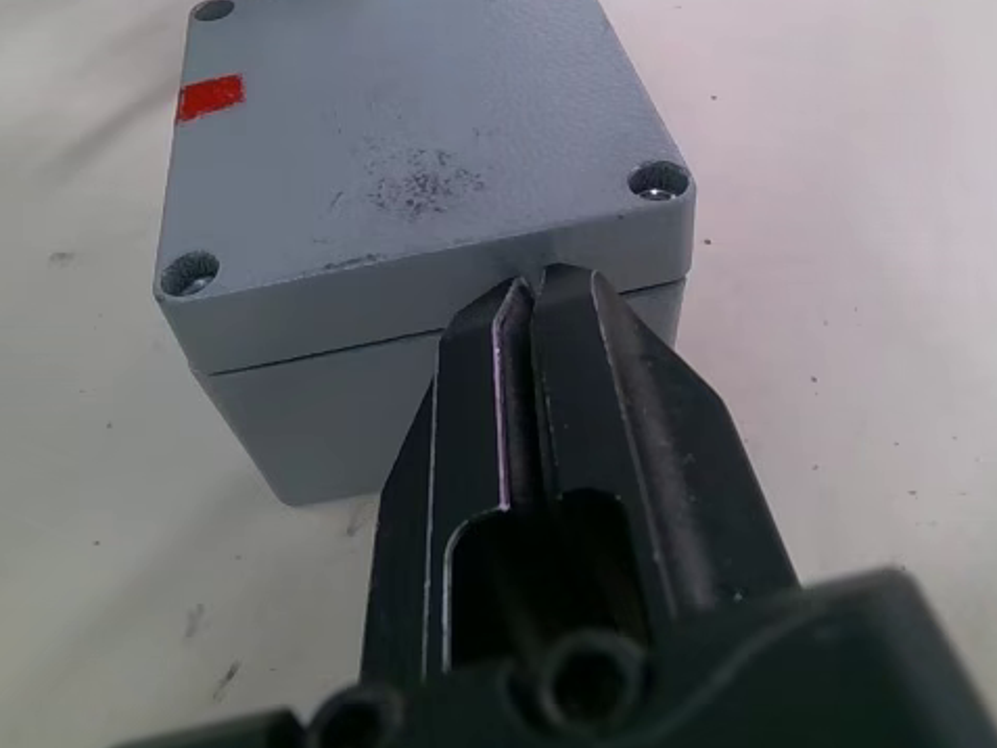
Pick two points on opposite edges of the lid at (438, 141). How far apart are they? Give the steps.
True span ≈ 6.6 cm
Opposite edges: (168, 196), (646, 99)
Span in pixels = √((646 - 168)² + (196 - 99)²) = 488 px
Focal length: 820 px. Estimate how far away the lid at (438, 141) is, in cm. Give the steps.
Depth = focal length × true span / span in pixels = 820 × 6.6 / 488 = 11.1 cm
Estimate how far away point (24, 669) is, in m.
0.131
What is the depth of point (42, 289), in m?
0.185
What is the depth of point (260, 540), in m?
0.140
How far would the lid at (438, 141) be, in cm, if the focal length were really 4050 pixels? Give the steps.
Depth = focal length × true span / span in pixels = 4050 × 6.6 / 488 = 54.8 cm
